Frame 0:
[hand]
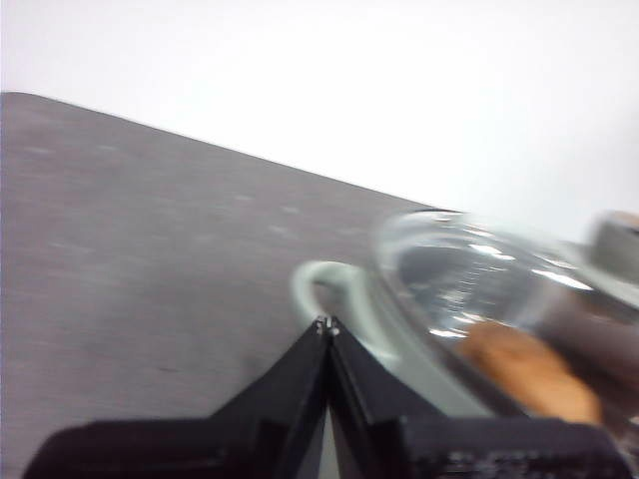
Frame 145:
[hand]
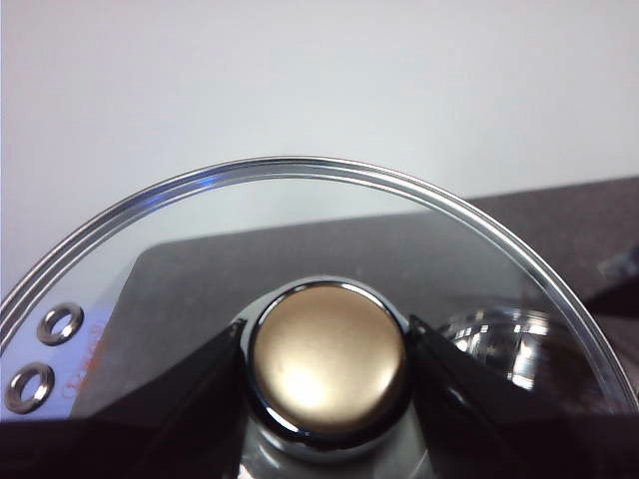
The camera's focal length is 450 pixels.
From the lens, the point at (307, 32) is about 0.756 m away.
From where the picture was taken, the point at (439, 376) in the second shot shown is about 0.096 m away.
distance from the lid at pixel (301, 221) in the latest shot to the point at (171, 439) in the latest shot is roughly 0.902 m
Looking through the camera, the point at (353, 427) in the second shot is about 0.094 m away.
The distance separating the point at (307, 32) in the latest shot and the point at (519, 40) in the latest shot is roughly 0.380 m.
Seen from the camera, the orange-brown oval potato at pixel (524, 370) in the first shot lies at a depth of 0.284 m.
